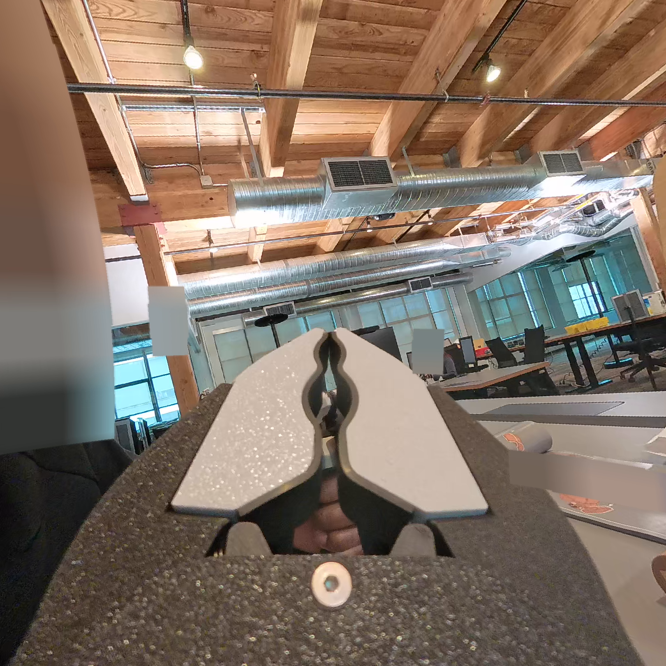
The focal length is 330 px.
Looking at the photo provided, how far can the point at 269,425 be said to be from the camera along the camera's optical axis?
8.0 cm

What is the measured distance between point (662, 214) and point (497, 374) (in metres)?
2.35

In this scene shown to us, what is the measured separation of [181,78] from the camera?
8.491ft

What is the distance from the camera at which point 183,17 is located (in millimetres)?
2156

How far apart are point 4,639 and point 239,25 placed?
123.08 inches

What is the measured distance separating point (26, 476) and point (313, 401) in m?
0.37

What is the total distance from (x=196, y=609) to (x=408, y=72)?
3.90 m

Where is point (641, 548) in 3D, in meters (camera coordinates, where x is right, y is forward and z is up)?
(0.211, 0.218, -0.149)

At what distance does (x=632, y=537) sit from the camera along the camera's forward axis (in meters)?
0.23

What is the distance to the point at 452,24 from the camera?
260.8 centimetres

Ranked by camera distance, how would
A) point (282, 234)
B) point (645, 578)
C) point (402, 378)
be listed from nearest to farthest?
1. point (402, 378)
2. point (645, 578)
3. point (282, 234)

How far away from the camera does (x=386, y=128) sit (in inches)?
138.76

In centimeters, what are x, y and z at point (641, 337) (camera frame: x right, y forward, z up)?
(339.3, 369.1, -7.9)

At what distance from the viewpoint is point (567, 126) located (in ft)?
13.98

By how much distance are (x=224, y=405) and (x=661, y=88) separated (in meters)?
6.49

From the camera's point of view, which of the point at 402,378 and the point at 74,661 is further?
the point at 402,378

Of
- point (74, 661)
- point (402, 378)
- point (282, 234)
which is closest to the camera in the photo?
point (74, 661)

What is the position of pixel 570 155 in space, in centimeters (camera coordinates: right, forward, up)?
(280.9, 413.1, 206.7)

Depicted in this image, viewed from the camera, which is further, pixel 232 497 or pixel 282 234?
pixel 282 234

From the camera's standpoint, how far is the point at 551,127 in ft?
14.48

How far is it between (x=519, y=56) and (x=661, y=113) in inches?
102.22

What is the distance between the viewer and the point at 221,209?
338.5 centimetres

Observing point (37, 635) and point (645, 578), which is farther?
point (645, 578)
